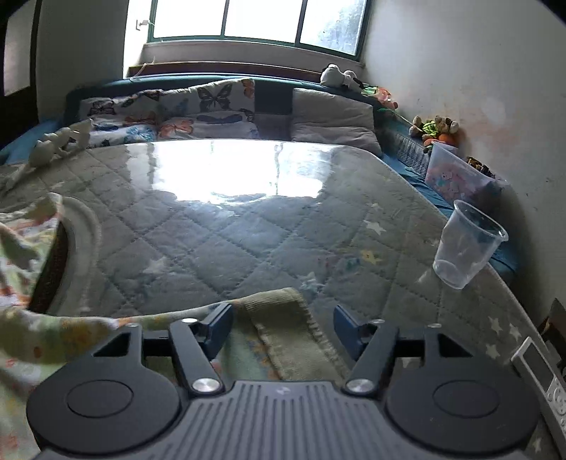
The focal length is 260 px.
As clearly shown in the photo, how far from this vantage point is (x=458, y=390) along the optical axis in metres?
0.046

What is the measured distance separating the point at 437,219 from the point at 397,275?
0.583 feet

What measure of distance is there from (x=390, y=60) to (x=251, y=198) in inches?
90.44

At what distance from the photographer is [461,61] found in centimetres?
106.6

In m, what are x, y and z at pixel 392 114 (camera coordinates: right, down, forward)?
(0.811, -0.971, 1.671)

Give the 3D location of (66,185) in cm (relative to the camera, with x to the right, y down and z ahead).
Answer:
(-31.6, -8.7, 27.9)

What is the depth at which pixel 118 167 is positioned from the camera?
332 millimetres

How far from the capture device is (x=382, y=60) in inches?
71.41

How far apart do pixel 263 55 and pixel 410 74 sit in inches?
48.69

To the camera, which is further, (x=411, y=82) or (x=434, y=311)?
(x=411, y=82)

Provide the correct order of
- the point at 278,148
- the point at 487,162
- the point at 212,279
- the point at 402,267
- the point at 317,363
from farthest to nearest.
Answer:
the point at 487,162
the point at 278,148
the point at 402,267
the point at 212,279
the point at 317,363

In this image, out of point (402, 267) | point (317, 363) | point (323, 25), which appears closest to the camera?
point (317, 363)

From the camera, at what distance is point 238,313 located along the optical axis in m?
0.173

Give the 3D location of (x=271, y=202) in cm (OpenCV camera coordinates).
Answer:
(-1.4, -4.9, 30.2)

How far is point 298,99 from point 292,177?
142.0 cm

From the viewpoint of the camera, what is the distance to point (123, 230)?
22.9 cm

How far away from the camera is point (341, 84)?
5.237ft

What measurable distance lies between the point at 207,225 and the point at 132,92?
1.633 meters

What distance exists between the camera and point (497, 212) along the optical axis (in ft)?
3.400

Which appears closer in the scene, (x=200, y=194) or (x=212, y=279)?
(x=212, y=279)

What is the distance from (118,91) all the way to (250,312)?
1.786 metres

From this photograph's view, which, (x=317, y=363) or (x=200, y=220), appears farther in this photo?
(x=200, y=220)

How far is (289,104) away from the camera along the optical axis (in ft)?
5.111
